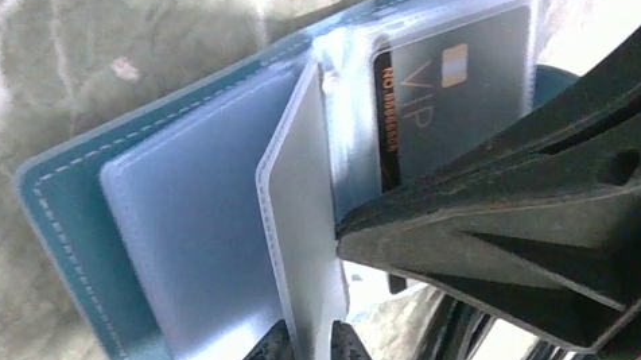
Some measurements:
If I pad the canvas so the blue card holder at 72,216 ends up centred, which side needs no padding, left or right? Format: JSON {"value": "right"}
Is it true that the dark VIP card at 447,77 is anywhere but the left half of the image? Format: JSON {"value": "yes"}
